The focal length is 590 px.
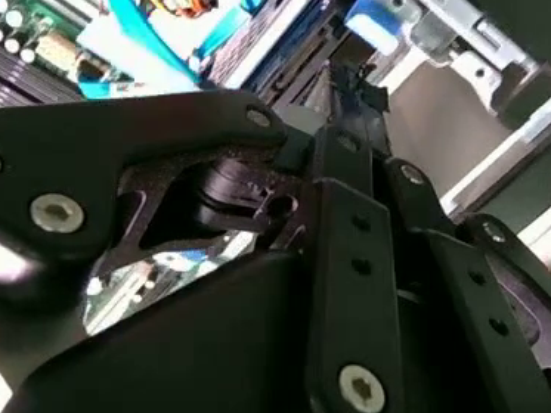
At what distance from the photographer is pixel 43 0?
12.30 inches

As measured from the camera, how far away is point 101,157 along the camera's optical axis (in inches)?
3.31

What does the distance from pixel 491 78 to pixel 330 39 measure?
0.052 metres

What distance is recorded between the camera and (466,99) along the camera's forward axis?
0.247 metres

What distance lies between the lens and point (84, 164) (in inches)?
3.19

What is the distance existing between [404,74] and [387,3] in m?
0.026

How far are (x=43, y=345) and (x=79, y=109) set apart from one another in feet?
0.119

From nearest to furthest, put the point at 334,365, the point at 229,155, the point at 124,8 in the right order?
the point at 334,365 < the point at 229,155 < the point at 124,8

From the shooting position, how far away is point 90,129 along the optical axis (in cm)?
8.8

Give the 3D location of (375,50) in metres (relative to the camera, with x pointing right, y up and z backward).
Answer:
(0.031, 0.049, -0.178)

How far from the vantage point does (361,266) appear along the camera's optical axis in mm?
86

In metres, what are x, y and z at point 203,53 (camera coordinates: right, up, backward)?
(-0.032, 0.069, -0.260)

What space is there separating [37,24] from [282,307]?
288 millimetres

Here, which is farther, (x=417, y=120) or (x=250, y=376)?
(x=417, y=120)

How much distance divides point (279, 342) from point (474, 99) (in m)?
0.192

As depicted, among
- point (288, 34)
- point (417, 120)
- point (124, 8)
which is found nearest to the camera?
point (124, 8)

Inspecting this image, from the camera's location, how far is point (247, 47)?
0.662ft

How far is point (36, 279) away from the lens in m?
0.068

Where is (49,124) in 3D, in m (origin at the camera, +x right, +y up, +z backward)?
(-0.032, 0.012, -0.084)

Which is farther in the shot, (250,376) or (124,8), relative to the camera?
(124,8)

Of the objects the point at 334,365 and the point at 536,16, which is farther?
the point at 536,16

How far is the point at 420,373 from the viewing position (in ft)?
0.267

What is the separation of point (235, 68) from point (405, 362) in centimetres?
13.7
